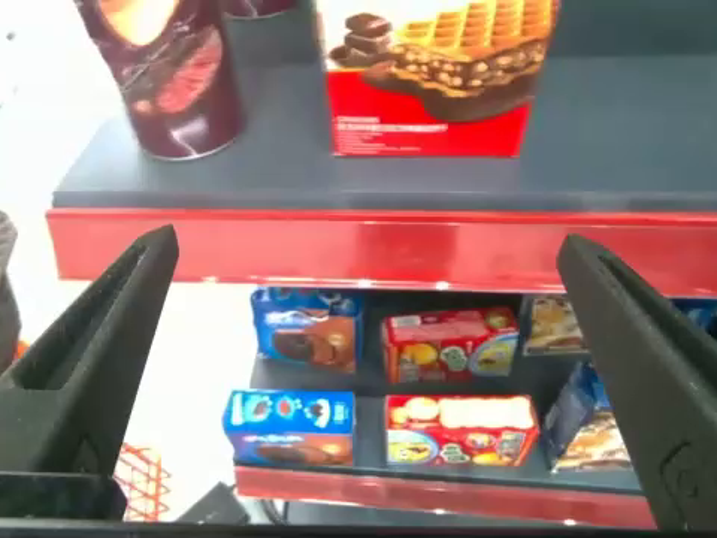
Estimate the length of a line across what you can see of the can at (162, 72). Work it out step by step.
Actual size ≈ 5.7 cm
Edges: (117, 83), (231, 58)
Size in the image = √((231 - 117)² + (83 - 58)²) = 117 px
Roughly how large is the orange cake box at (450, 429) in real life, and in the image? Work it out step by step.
Actual size ≈ 15.0 cm
Edges: (387, 429), (538, 431)
Size in the image = √((538 - 387)² + (431 - 429)²) = 151 px
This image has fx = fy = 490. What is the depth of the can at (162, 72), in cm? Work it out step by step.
Depth = focal length · actual size / size in the image = 490 · 5.7 / 117 = 23.9 cm
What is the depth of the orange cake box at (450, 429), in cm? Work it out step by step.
Depth = focal length · actual size / size in the image = 490 · 15.0 / 151 = 48.7 cm
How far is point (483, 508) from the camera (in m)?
0.55
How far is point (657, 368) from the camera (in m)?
0.09
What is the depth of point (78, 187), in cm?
25.7
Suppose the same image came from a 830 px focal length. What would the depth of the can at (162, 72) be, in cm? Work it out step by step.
Depth = focal length · actual size / size in the image = 830 · 5.7 / 117 = 40.4 cm
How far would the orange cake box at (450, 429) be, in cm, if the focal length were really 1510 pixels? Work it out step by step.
Depth = focal length · actual size / size in the image = 1510 · 15.0 / 151 = 150.0 cm
